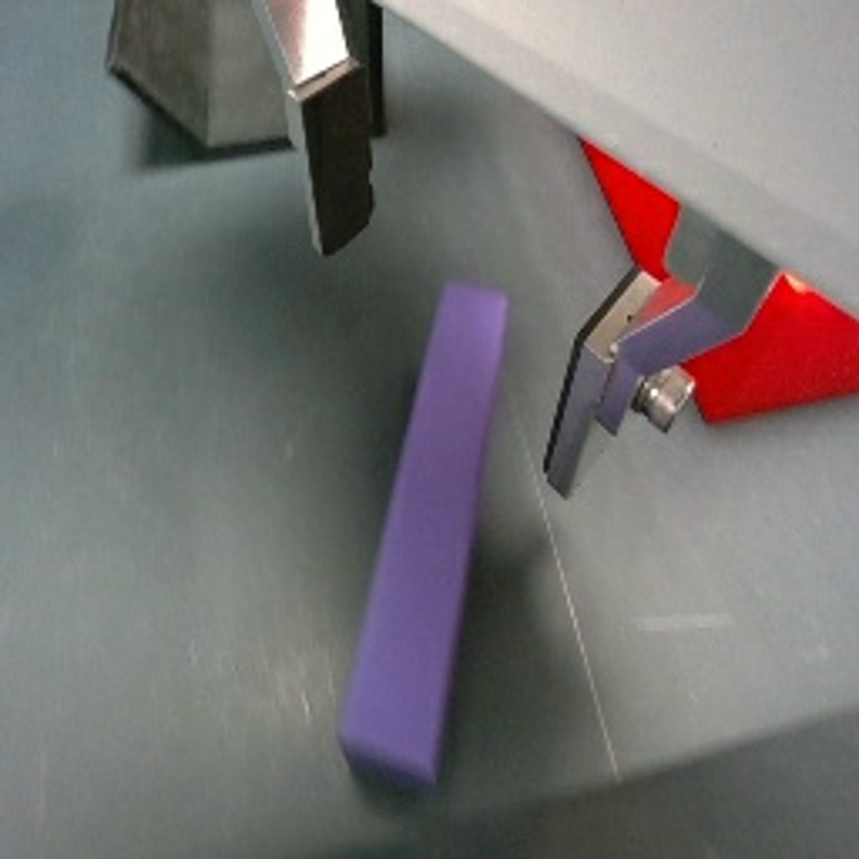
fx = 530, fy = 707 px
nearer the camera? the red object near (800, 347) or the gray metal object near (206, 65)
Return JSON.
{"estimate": "red object"}
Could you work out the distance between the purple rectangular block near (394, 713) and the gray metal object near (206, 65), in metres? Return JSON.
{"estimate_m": 0.239}
